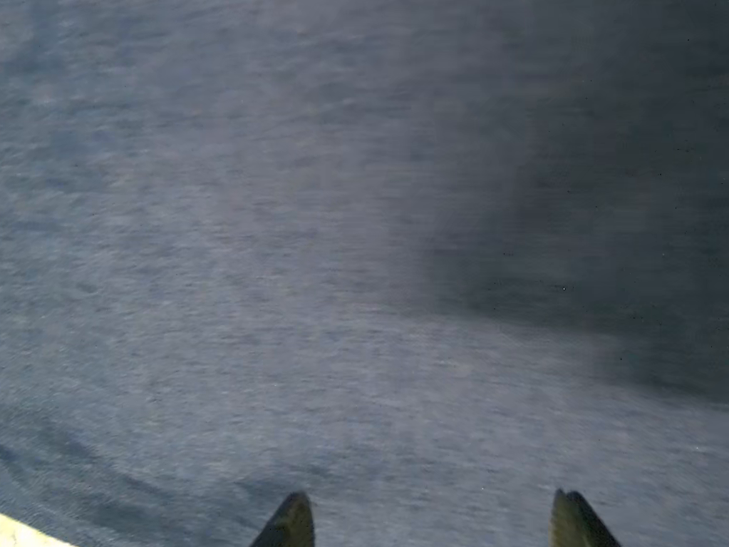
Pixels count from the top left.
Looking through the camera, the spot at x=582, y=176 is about 10.4 cm away.
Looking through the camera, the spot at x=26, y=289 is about 18.9 cm away.
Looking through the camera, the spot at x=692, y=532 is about 10.3 cm away.
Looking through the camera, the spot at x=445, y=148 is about 11.7 cm away.
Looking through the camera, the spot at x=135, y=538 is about 20.4 cm away.
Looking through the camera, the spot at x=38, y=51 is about 16.4 cm away.
